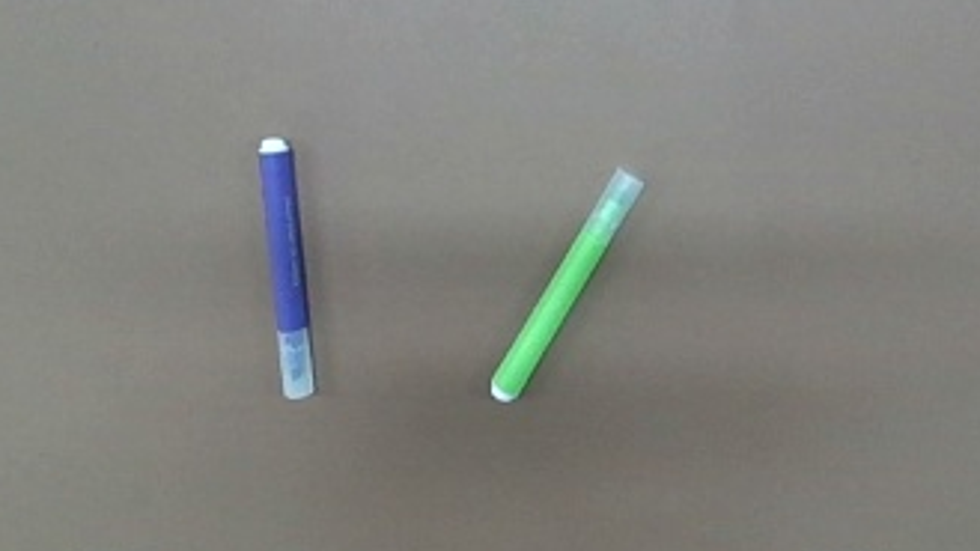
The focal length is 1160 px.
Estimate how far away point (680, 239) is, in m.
0.577
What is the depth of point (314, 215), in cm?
58.4
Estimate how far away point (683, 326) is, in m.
0.583
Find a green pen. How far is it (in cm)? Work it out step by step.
Location: (588, 248)
Opposite edges: (498, 400), (634, 172)
Apparent span = √((634 - 498)² + (400 - 172)²) = 265 px
Actual span ≈ 13.5 cm
Distance = focal length × actual span / apparent span = 1160 × 13.5 / 265 = 59.1 cm
